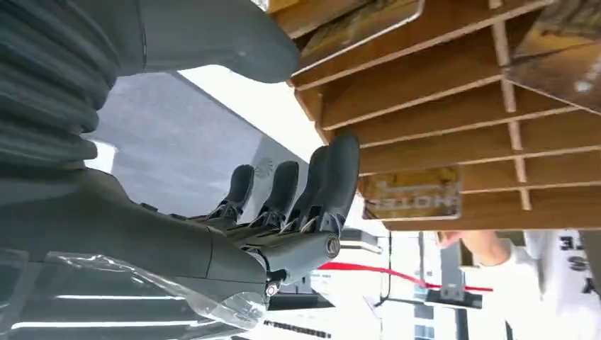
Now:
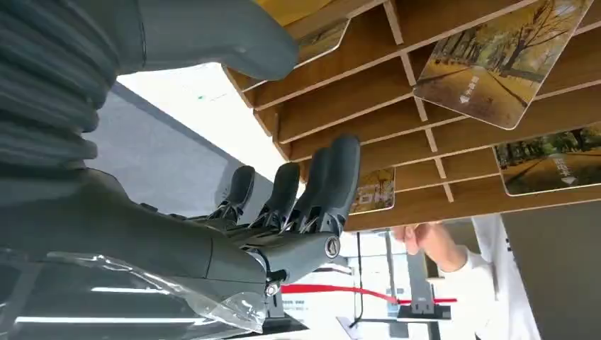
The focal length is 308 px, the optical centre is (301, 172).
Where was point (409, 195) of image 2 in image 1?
[474, 197]
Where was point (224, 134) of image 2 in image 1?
[260, 112]
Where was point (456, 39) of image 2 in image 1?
[577, 2]
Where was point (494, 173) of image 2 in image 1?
[593, 181]
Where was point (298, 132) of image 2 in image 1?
[345, 117]
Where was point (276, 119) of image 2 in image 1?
[320, 102]
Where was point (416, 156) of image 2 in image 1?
[491, 154]
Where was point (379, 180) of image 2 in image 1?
[440, 181]
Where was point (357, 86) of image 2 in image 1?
[424, 65]
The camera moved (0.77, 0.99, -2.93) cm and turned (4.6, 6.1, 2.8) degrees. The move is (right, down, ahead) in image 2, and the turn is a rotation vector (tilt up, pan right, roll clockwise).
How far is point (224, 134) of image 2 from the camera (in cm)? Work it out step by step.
Match in image 1: (260, 112)
Lens distortion: small
With the camera's turn undone = (260, 112) rotated by (-4.6, -6.1, -2.8) degrees = (224, 139)
Disparity in y = 139 - 134 = 5 px, too small to triangulate
Depth ≈ 38.3 cm
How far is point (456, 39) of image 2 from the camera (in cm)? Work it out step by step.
Match in image 1: (577, 2)
Lens distortion: small
With the camera's turn undone = (577, 2) rotated by (-4.6, -6.1, -2.8) degrees = (507, 34)
Disparity in x = 507 - 456 = 51 px
Pixels from centre = 507 - 301 = 206 px
Depth = (focal length × move right - pixels from centre × move ahead) / disparity = (308 × 0.77 - 206 × (-2.93)) / 51 = (237.16 - (-603.58)) / 51 = 840.74 / 51 = 16.5 cm
